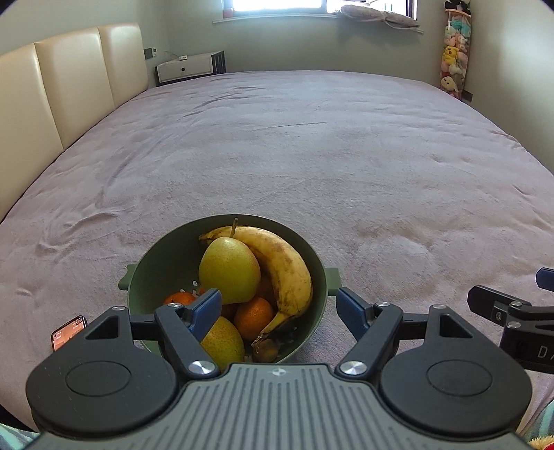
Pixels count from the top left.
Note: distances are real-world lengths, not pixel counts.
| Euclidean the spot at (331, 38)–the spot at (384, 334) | 240.7 centimetres |
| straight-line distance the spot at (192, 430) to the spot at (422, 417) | 4.9 centimetres |
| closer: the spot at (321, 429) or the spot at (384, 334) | the spot at (321, 429) |
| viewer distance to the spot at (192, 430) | 3.9 centimetres |
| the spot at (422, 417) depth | 3.9 centimetres |
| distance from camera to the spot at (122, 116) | 97.9 centimetres |
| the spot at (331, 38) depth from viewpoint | 173.2 centimetres |
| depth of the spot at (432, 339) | 6.7 centimetres |
